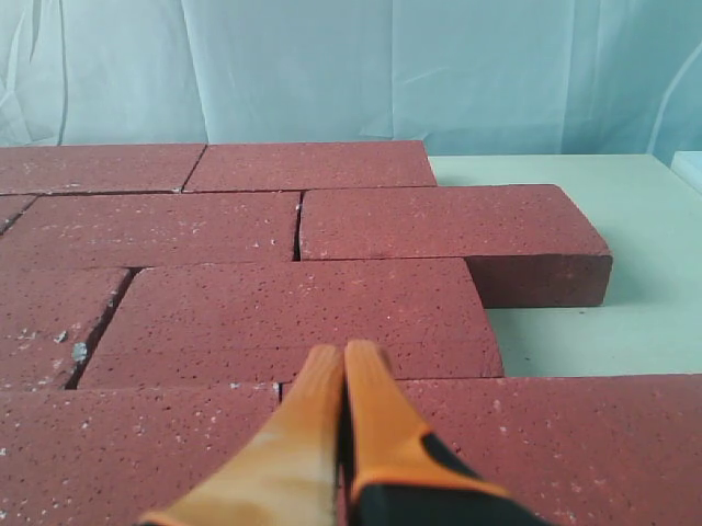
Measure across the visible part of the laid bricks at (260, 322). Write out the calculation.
Physical span ≈ 23.7 cm
Endpoints: (110, 327), (486, 316)
Apparent span = √((486 − 110)² + (327 − 316)²) = 376 px
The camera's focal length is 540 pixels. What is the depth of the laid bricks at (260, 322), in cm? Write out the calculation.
Depth = focal length × physical span / apparent span = 540 × 23.7 / 376 = 34.0 cm
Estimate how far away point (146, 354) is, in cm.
32.1
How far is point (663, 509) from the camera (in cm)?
23.5
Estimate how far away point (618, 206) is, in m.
0.573
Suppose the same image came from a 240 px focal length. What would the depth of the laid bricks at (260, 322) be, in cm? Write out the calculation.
Depth = focal length × physical span / apparent span = 240 × 23.7 / 376 = 15.1 cm
